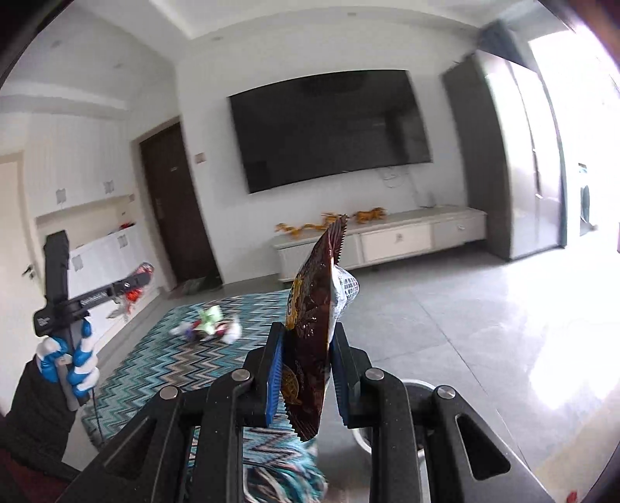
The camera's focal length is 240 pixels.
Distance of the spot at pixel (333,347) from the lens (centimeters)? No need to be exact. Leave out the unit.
10
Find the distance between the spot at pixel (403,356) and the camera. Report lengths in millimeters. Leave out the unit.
971
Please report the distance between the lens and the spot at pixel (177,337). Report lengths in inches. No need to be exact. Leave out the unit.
25
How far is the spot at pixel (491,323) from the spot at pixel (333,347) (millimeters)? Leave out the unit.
1312
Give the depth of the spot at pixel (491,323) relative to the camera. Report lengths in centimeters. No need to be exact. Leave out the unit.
95
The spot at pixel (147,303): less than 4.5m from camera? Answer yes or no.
yes
